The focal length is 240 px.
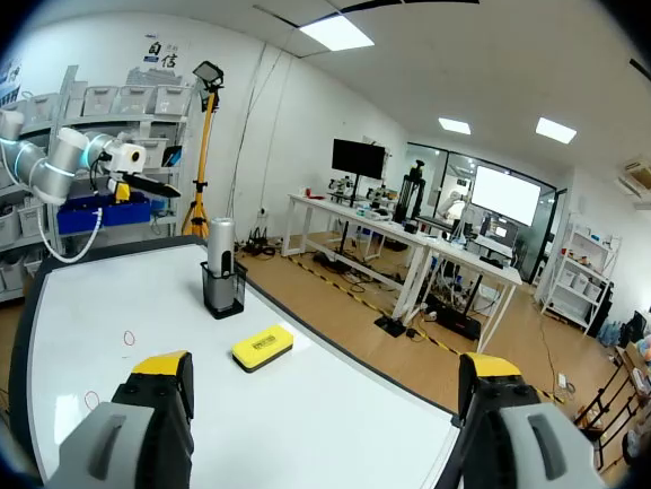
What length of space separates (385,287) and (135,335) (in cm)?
247.3

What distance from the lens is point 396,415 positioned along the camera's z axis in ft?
0.93

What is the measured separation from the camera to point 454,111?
3120 mm

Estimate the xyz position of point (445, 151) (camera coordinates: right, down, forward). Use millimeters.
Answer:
(2860, -2249, 4896)

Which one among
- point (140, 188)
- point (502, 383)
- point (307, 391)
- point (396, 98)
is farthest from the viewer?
point (396, 98)

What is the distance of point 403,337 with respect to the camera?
1.72 metres

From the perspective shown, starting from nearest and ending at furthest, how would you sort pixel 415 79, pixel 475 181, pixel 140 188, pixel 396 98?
1. pixel 140 188
2. pixel 475 181
3. pixel 415 79
4. pixel 396 98

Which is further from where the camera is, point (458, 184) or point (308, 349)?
point (458, 184)

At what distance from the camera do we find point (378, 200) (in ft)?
9.60

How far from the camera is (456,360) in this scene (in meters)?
1.48

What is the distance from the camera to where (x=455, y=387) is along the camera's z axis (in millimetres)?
1206

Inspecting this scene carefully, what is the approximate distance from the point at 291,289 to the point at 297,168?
1.84 meters

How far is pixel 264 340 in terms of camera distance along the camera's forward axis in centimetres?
36.9

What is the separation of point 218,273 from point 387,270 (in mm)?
2846

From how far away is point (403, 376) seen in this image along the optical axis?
1303 millimetres

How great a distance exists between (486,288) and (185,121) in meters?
3.74

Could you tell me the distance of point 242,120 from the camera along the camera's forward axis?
2345 mm

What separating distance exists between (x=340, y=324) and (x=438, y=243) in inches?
39.40

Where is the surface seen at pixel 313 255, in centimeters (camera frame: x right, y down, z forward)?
(-15.9, 14.4, 303.7)

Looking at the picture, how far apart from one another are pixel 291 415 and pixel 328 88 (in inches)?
152.22

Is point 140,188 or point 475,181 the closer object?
point 140,188

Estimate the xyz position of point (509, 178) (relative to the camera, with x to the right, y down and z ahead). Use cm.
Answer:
(152.3, -56.2, 148.7)

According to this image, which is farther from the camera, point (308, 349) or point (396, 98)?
point (396, 98)
